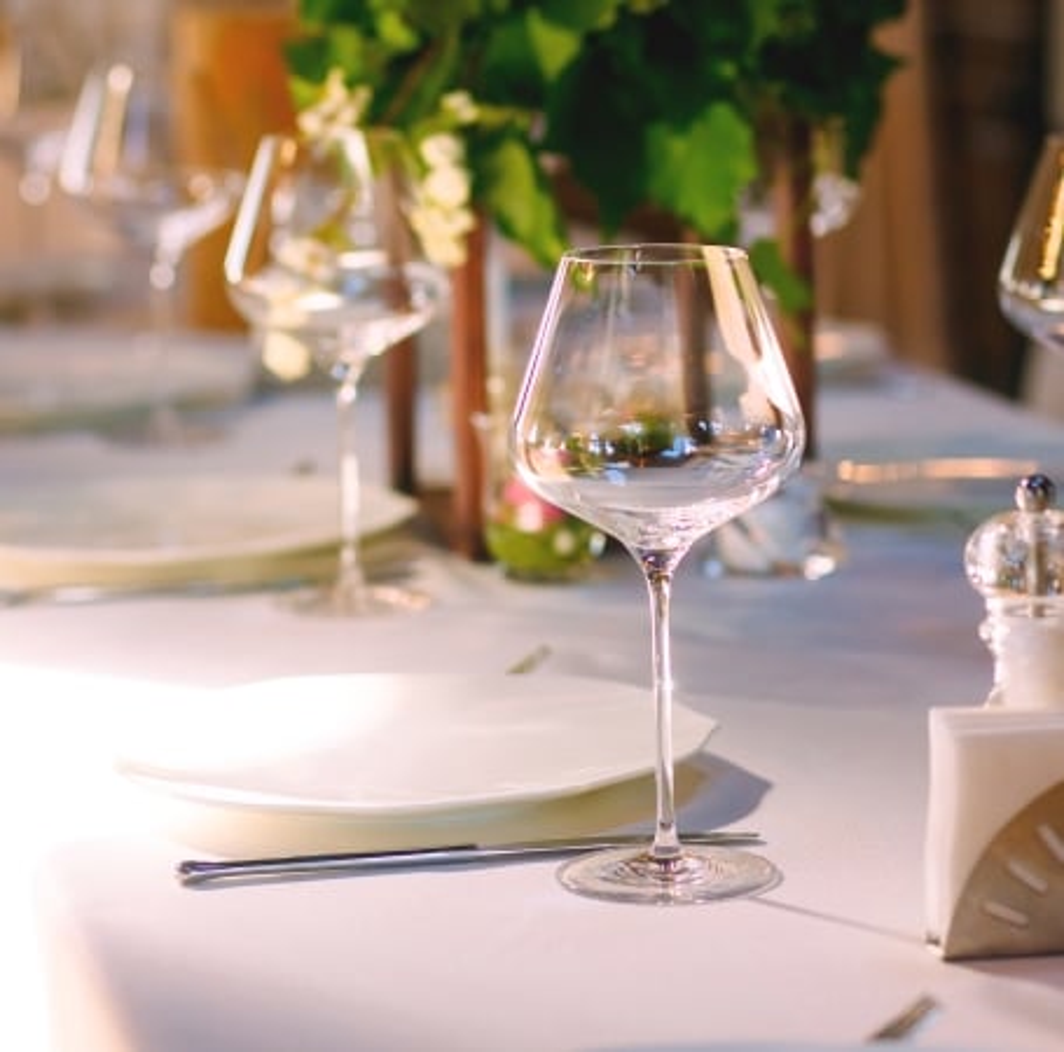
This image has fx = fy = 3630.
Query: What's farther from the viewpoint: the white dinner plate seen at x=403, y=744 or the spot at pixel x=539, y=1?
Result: The spot at pixel x=539, y=1.
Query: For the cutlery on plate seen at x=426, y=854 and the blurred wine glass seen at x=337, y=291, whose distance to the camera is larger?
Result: The blurred wine glass.
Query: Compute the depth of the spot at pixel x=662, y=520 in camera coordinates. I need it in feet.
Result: 4.2 ft.
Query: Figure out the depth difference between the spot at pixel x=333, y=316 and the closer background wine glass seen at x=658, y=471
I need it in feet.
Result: 2.1 ft.
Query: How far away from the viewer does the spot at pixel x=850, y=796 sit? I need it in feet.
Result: 4.6 ft.
